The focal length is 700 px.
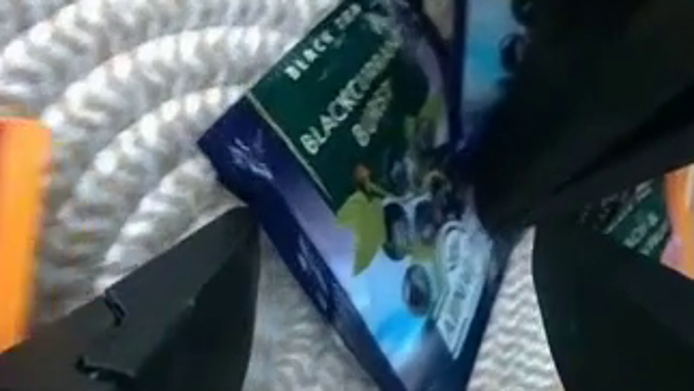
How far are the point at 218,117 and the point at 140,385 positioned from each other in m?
0.058

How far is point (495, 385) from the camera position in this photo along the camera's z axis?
17.1cm

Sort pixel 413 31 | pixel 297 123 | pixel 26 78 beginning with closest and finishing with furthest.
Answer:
1. pixel 26 78
2. pixel 297 123
3. pixel 413 31

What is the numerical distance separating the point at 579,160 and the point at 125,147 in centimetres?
8.2

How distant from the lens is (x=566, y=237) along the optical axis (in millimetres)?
97

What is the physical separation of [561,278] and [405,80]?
5.3 centimetres

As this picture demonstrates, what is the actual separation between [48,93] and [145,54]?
16mm

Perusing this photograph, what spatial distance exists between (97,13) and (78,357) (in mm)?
55

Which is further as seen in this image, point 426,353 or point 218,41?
point 426,353

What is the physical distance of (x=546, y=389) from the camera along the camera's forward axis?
0.631 ft

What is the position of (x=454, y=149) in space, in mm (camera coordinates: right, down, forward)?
(22, -10, 144)

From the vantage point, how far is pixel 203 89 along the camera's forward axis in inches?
4.35

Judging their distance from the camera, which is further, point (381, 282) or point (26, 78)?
point (381, 282)

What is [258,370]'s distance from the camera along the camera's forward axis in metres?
0.121

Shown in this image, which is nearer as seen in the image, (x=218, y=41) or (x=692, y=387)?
(x=692, y=387)

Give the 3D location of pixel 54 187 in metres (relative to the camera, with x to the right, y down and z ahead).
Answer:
(-0.040, -0.001, 0.095)

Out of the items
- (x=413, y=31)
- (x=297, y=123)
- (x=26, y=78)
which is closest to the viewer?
(x=26, y=78)

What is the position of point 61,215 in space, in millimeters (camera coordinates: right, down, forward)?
(-39, 3, 96)

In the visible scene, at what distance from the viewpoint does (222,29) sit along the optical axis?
113 mm

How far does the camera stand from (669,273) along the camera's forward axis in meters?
0.085

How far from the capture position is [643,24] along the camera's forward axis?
0.372 ft

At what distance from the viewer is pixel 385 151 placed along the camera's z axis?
130 millimetres
